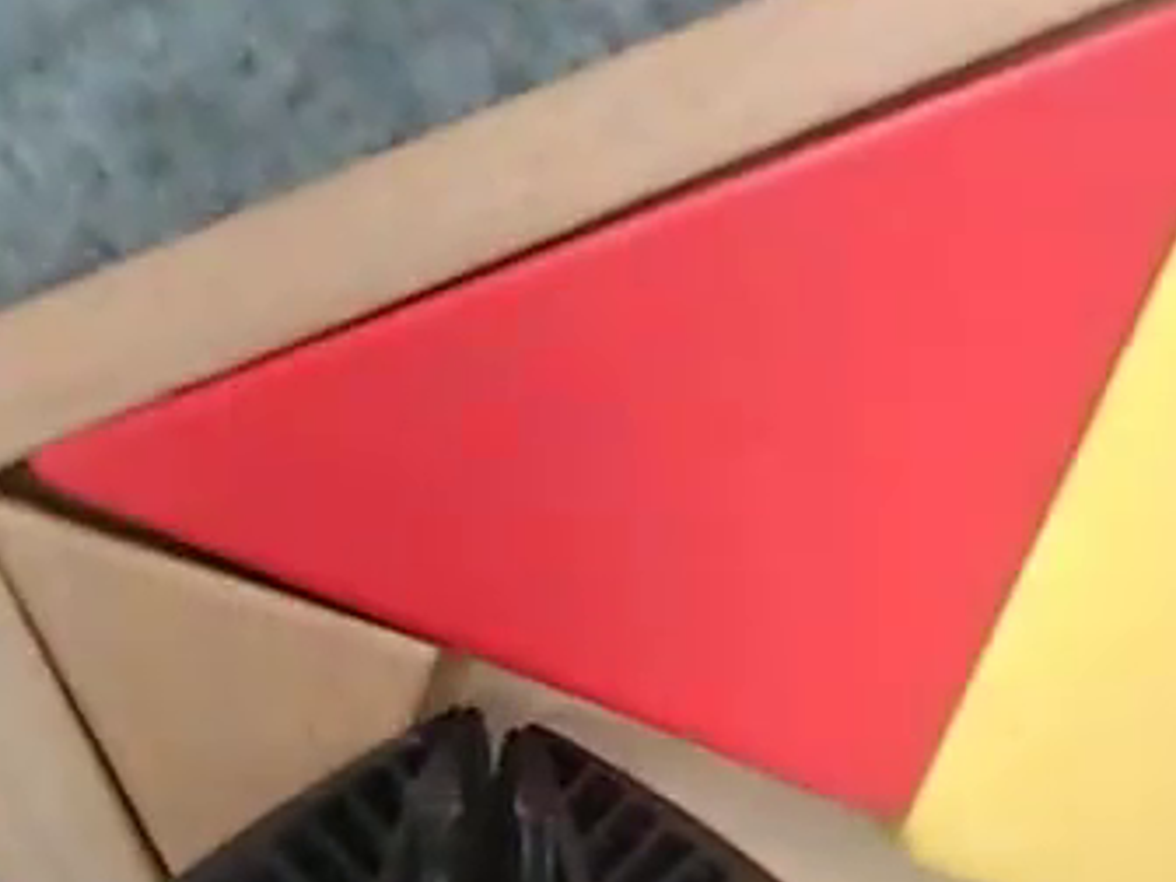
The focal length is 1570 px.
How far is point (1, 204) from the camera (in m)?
0.115
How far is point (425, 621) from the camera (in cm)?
11.4
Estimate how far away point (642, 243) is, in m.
0.112
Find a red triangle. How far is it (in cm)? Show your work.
Pixel: (708, 463)
Edge pixels: (654, 208), (893, 810)
Size in the image = sqrt((893 - 654)**2 + (810 - 208)**2) = 648 px
True size ~ 4.8 cm
Depth = focal length * true size / size in the image = 1570 * 4.8 / 648 = 11.6 cm
